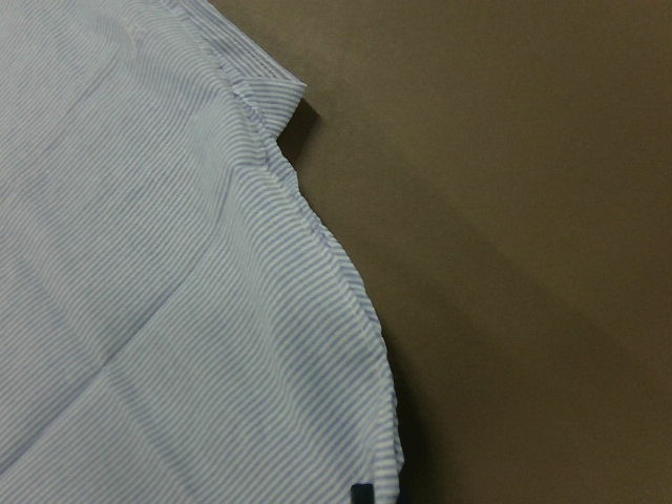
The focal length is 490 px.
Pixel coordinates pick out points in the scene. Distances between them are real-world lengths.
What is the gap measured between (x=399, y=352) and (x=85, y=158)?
7.03 inches

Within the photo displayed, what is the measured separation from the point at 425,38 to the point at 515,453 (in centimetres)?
18.4

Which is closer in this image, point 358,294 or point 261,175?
point 358,294

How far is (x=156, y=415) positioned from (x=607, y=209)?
8.07 inches

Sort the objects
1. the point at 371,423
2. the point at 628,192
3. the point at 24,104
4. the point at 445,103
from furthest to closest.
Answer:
the point at 24,104 > the point at 445,103 > the point at 628,192 > the point at 371,423

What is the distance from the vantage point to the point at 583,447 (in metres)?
0.184

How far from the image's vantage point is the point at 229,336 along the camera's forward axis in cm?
20.2

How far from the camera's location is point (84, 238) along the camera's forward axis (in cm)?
22.9

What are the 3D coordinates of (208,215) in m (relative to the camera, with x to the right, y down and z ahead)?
(-0.058, -0.016, 0.217)

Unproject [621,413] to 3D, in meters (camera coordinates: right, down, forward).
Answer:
(0.108, 0.062, 0.185)

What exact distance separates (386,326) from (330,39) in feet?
0.458

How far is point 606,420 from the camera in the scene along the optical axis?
0.607 ft

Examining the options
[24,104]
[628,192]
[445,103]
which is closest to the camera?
[628,192]

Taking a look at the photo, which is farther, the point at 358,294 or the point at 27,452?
the point at 27,452

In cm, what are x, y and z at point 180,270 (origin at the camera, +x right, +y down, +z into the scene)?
(-7.0, 0.9, 21.7)

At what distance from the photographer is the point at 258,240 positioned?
0.644 feet

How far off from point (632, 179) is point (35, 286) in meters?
0.272

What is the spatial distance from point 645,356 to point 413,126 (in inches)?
5.23

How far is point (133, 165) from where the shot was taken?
234 millimetres

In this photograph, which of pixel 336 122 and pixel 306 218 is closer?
pixel 306 218

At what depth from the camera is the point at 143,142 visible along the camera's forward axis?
0.236 meters

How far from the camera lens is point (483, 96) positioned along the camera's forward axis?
21.7 centimetres

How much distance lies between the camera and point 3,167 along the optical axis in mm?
248
